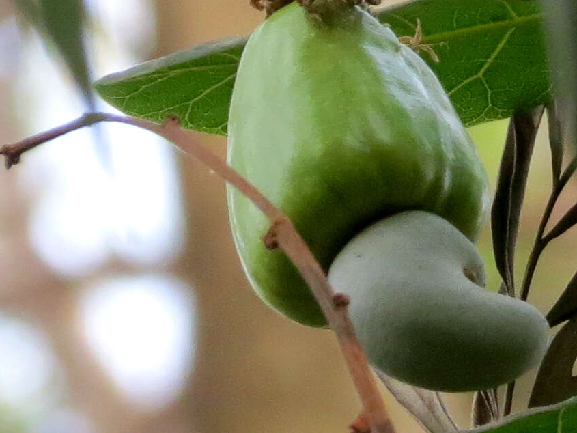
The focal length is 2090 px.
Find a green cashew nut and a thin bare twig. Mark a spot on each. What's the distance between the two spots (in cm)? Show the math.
Green cashew nut: pixel (358, 177), depth ≈ 37.8 cm
Thin bare twig: pixel (273, 240), depth ≈ 36.4 cm
Offset in the image plane ≈ 1.9 cm
Depth offset = 37.8 - 36.4 = 1.4 cm
Distance = √(offset in the image plane² + depth offset²) = √(1.9² + 1.4²) = 2.4 cm
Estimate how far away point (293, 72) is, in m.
0.391
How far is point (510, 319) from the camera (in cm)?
35.2
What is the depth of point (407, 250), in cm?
36.8
